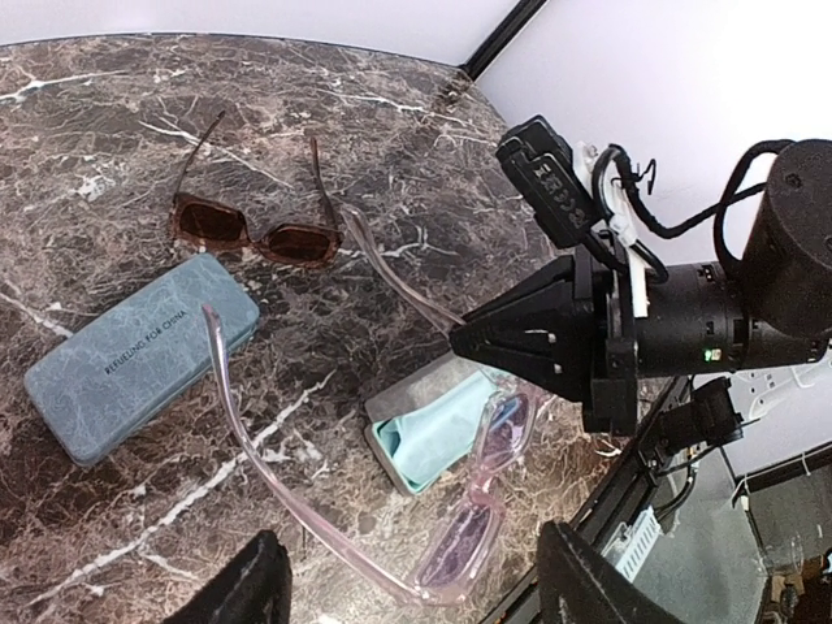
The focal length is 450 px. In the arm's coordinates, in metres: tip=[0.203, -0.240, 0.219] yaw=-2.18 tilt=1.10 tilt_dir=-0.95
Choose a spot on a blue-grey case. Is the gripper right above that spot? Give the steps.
Blue-grey case: pixel (111, 377)
Where the gripper would land: (234, 553)
Offset right in the image ≈ -0.096 m
Offset up in the image ≈ 0.085 m
Image right, in the arm's axes = (cos(yaw), sin(yaw)) = (cos(-2.18), sin(-2.18)) = (-0.572, -0.820)
Image up, in the arm's axes = (-sin(yaw), cos(yaw)) = (0.820, -0.572)
Move = offset right · image right + offset up · image up = -0.096 · (-0.572, -0.820) + 0.085 · (0.820, -0.572) = (0.125, 0.030) m
Goal = tip + move = (0.203, -0.240) + (0.125, 0.030) = (0.328, -0.210) m
Length of the move = √(0.125² + 0.030²) = 0.129 m
Lined up (within 0.02 m)? 0.129 ≥ 0.02, so no
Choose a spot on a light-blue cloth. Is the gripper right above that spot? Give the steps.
Light-blue cloth: pixel (425, 441)
Where the gripper would land: (234, 553)
Offset right in the image ≈ 0.142 m
Offset up in the image ≈ 0.101 m
Image right, in the arm's axes = (cos(yaw), sin(yaw)) = (cos(-2.18), sin(-2.18)) = (-0.572, -0.820)
Image up, in the arm's axes = (-sin(yaw), cos(yaw)) = (0.820, -0.572)
Move = offset right · image right + offset up · image up = 0.142 · (-0.572, -0.820) + 0.101 · (0.820, -0.572) = (0.002, -0.174) m
Goal = tip + move = (0.203, -0.240) + (0.002, -0.174) = (0.205, -0.414) m
Length of the move = √(0.002² + (-0.174)²) = 0.174 m
Lined up (within 0.02 m)? 0.174 ≥ 0.02, so no
